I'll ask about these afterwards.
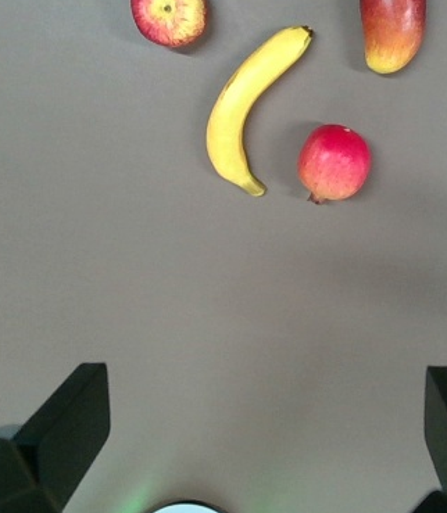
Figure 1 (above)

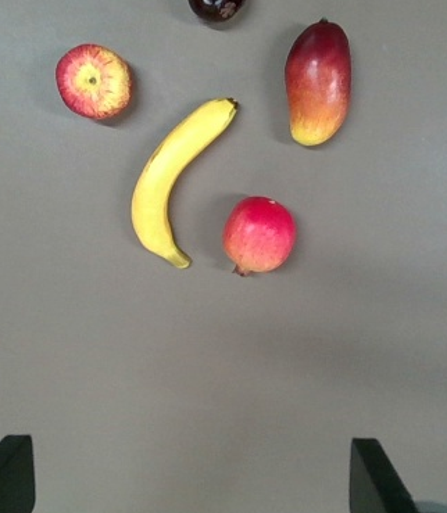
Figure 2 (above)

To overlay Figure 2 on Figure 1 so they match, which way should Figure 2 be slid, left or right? right
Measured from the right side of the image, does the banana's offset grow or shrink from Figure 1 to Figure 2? grow
